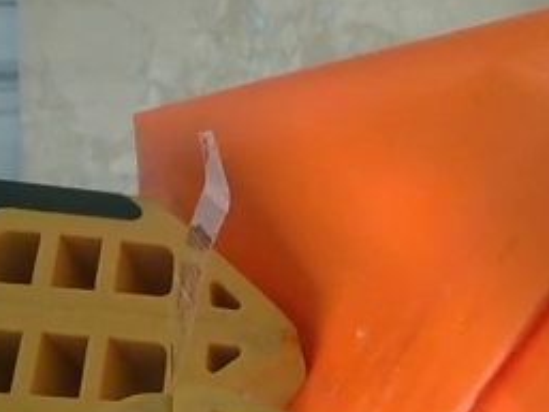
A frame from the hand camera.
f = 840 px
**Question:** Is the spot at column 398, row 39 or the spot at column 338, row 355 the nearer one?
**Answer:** The spot at column 338, row 355.

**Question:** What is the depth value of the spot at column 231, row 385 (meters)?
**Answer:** 0.138m.

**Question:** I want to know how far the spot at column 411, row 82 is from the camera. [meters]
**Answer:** 0.123m.

